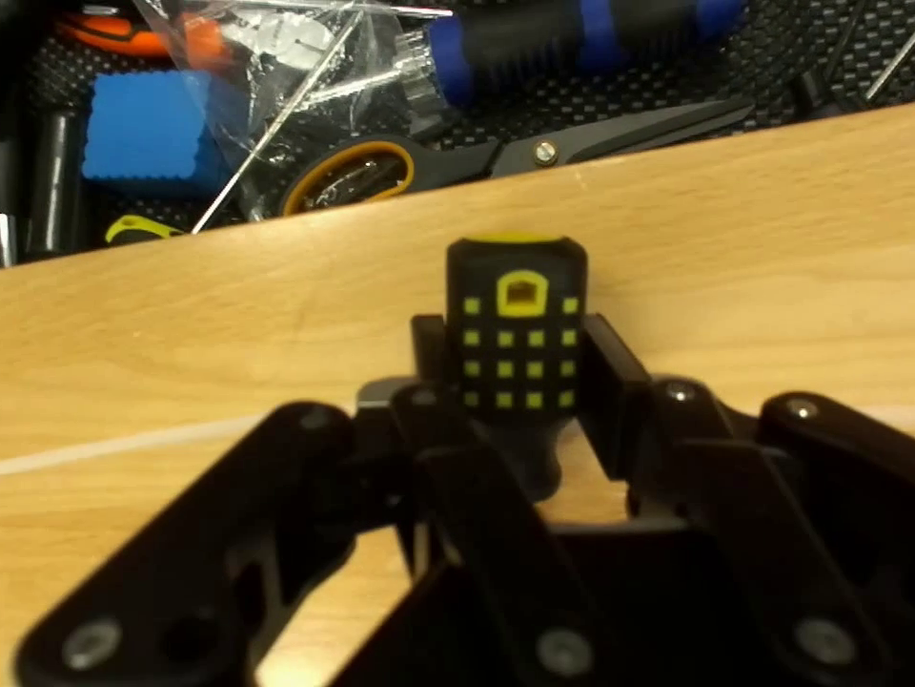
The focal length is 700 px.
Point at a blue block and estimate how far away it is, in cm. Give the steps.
Position in the image: (156, 158)
Opposite edges: (157, 196), (174, 71)
Apparent size = √((174 − 157)² + (196 − 71)²) = 126 px
Physical size ≈ 5.2 cm
Distance = focal length × physical size / apparent size = 700 × 5.2 / 126 = 28.9 cm
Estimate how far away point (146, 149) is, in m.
0.285
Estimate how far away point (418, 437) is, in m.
0.118
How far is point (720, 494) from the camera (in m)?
0.094
